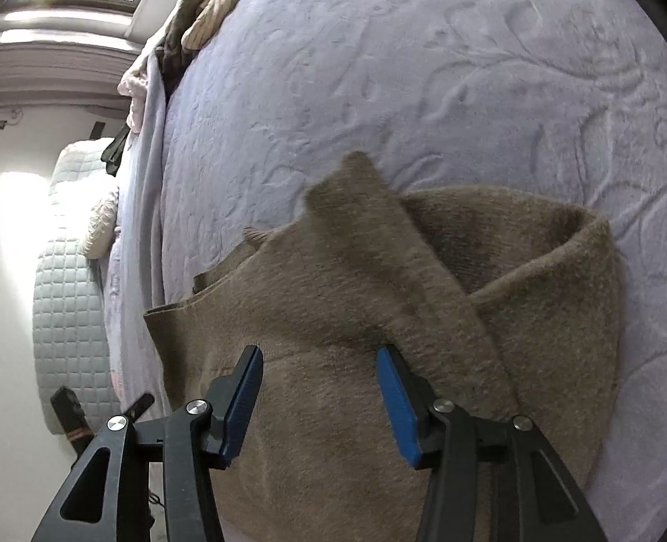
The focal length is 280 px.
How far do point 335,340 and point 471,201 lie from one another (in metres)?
0.100

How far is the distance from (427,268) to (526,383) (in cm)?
6.3

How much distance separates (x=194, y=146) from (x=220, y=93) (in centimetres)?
8.9

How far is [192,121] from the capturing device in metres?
0.375

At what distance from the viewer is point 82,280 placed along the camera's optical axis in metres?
0.943

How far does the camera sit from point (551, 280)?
0.078 meters

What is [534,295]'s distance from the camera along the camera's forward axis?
83 mm

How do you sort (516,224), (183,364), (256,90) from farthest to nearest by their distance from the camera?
(183,364)
(256,90)
(516,224)

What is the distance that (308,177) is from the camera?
17.2cm

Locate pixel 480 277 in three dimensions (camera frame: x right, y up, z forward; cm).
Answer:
(5.9, -0.2, 10.3)

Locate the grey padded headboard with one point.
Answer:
[68,335]

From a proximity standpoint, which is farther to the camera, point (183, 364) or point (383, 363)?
point (183, 364)

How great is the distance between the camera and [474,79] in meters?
0.096

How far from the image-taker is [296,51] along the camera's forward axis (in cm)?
19.0

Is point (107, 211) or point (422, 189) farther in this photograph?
point (107, 211)

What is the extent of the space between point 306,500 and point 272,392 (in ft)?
0.308

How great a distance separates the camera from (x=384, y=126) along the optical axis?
133mm

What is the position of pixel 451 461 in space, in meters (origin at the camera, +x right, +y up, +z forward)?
(0.031, -0.048, 0.055)
